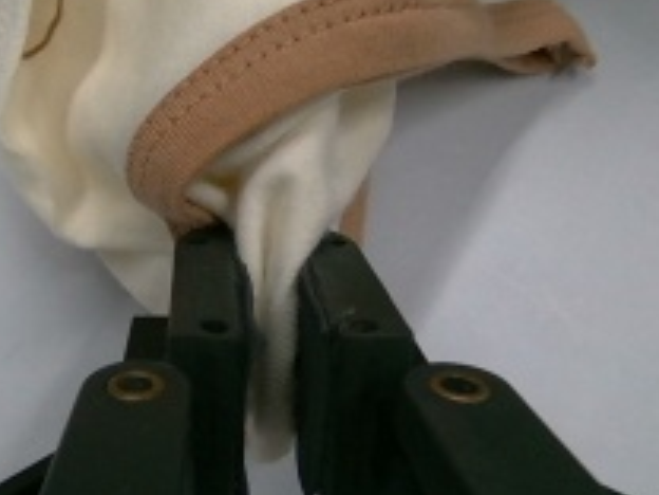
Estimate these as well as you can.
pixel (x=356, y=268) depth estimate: 9.3 centimeters
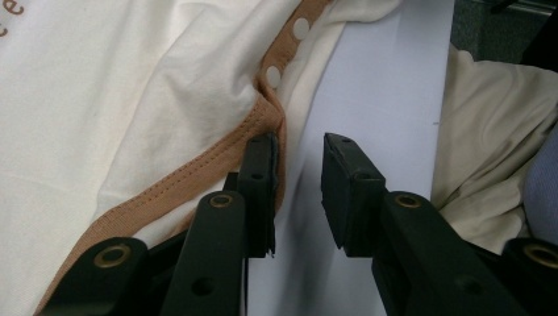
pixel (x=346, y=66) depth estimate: 12.3 centimeters
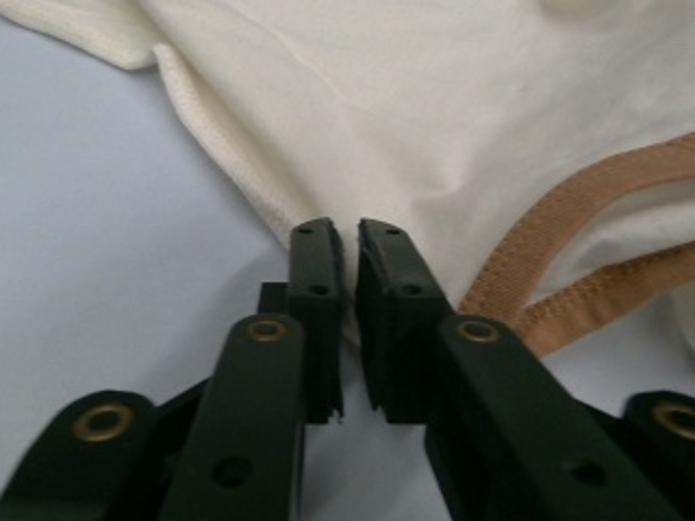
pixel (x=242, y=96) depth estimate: 11.3 centimeters
